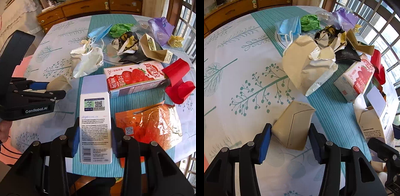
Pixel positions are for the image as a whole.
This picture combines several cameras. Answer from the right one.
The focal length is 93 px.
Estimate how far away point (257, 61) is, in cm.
16.5
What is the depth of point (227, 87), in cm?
15.0
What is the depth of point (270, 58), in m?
0.167
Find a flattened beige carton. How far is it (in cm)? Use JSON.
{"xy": [292, 124], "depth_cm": 10.1}
